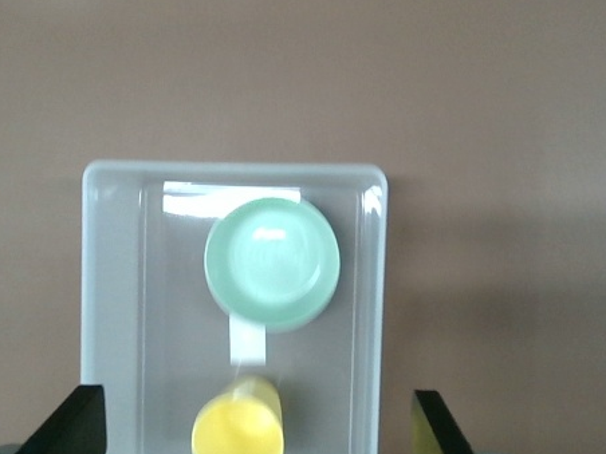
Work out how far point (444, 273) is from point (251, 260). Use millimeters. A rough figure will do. 186 mm.
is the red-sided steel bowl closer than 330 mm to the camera Red-sided steel bowl not found.
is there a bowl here Yes.
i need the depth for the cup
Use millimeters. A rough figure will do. 443 mm.
